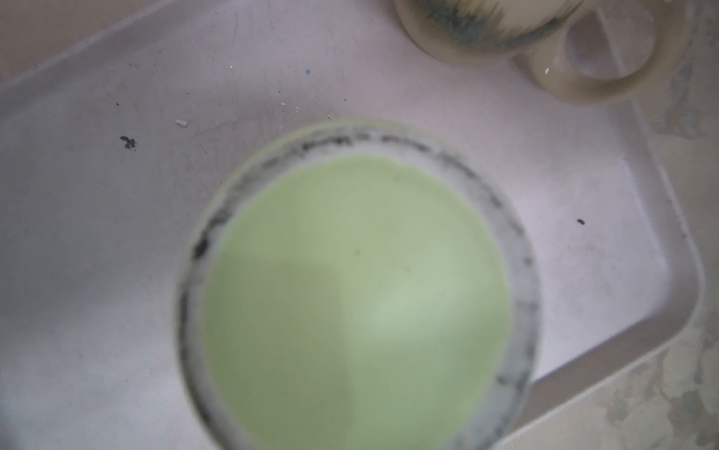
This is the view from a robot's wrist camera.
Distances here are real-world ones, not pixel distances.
A straight line from the spot at pixel column 93, row 99 to the spot at pixel column 102, row 196 would be 1.9 in long.
Relative to the camera, the spot at pixel column 615, row 89 sits at a depth of 4.3 in.
The distance of the spot at pixel column 615, row 89 from the spot at pixel column 615, row 405 is about 6.7 in.
The camera is separated from the spot at pixel column 615, row 405 by 6.0 in.
Along the camera's viewing axis, the spot at pixel column 52, row 161 is 5.2 in out.
The z-distance from the camera to the spot at pixel column 93, row 99 is 5.2 in.
